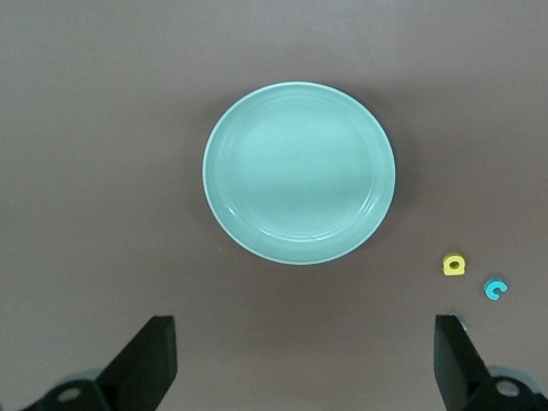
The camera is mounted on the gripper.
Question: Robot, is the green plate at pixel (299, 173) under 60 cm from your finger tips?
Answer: yes

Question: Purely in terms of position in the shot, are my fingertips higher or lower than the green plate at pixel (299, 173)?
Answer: lower

